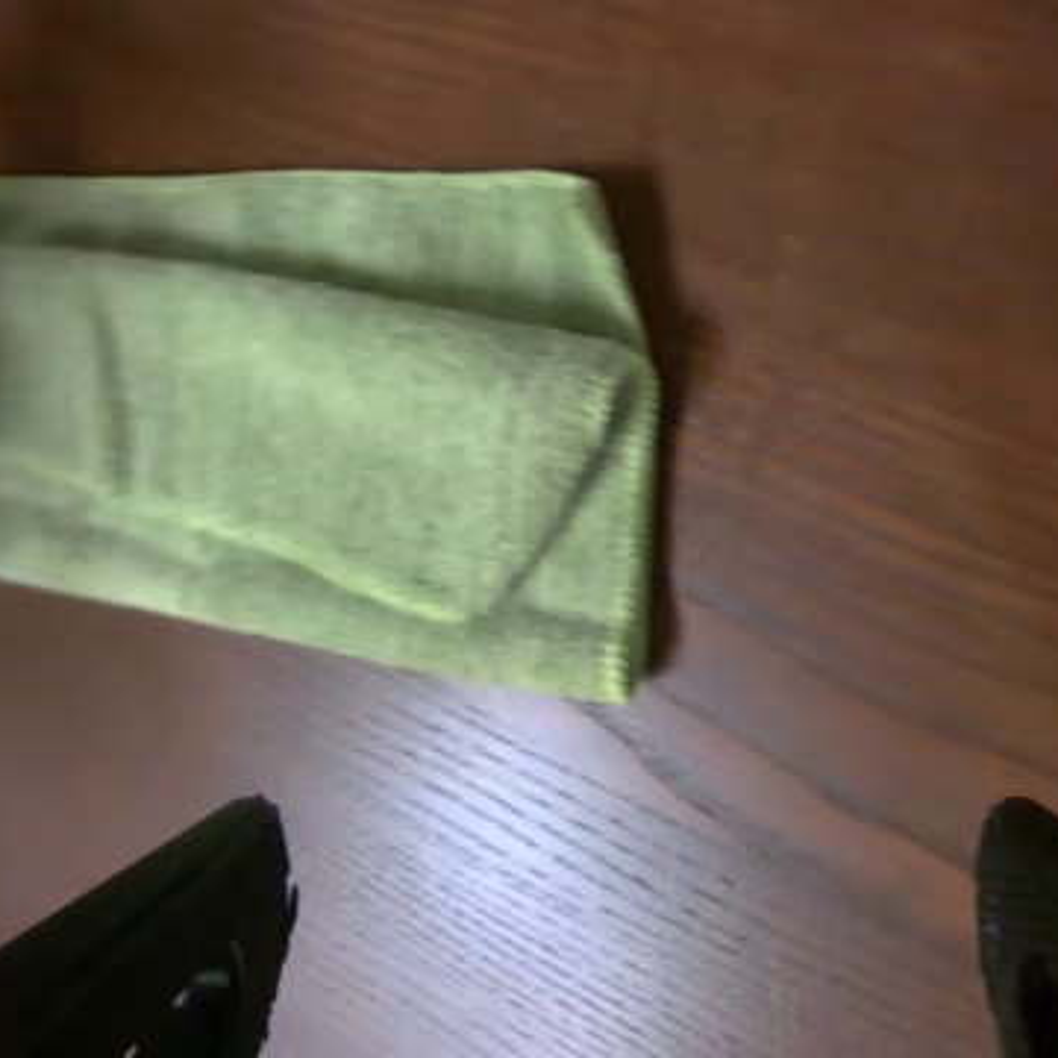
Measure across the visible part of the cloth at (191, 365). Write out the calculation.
Real span ≈ 12.5 cm
Edges: (181, 615), (199, 177)
Apparent span = √((199 - 181)² + (615 - 177)²) = 438 px
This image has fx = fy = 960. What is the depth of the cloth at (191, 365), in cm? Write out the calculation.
Depth = focal length × real span / apparent span = 960 × 12.5 / 438 = 27.4 cm
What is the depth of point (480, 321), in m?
0.224
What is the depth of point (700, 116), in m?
0.222
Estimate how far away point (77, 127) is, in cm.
28.7
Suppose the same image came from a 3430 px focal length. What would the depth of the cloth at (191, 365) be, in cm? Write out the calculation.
Depth = focal length × real span / apparent span = 3430 × 12.5 / 438 = 97.9 cm
